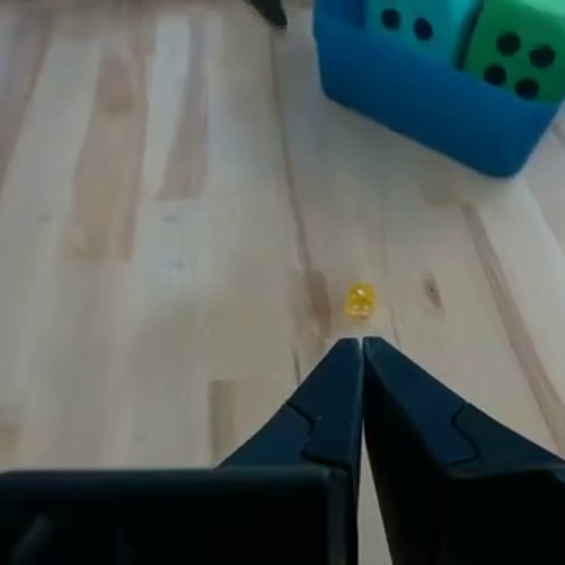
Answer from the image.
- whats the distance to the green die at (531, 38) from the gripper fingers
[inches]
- 12.9 inches
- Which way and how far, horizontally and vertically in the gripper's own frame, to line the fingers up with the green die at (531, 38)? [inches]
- 5.2 inches to the right, 3.5 inches up
